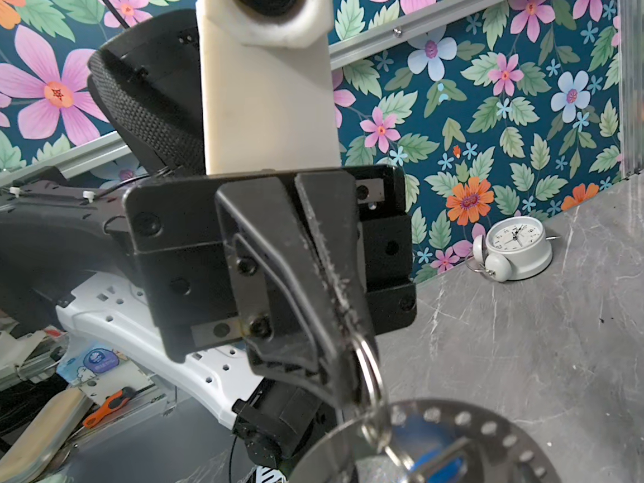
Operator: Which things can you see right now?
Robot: I can see a black gripper, a metal ring, a round metal piece with holes, a white clock, an orange-handled tool, robot parts and floral wallpaper.
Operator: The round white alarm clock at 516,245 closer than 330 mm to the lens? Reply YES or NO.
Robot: NO.
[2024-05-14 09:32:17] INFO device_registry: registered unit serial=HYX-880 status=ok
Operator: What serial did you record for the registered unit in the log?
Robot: The registered unit's serial is HYX-880.
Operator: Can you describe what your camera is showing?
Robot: A black gripper holds a metal ring attached to a round metal piece with holes around its rim, above a marbled surface with a small clock near a floral-patterned wall.
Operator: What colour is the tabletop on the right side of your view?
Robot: Grey with pale veins
